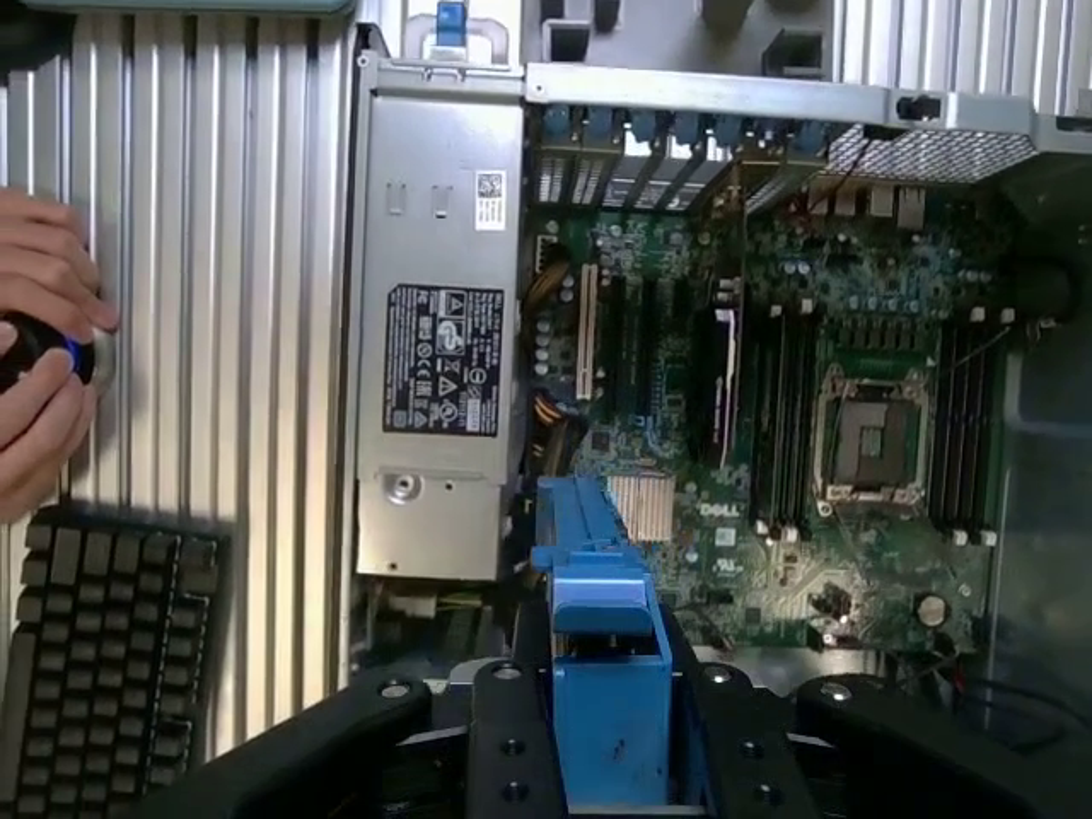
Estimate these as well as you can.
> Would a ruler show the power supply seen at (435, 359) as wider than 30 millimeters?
Yes
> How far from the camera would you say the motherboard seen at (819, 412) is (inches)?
~17.6 inches
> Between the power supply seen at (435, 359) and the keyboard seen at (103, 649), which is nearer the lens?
The power supply
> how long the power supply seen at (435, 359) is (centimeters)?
~21.6 centimeters
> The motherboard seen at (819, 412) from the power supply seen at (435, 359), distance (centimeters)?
~27.9 centimeters
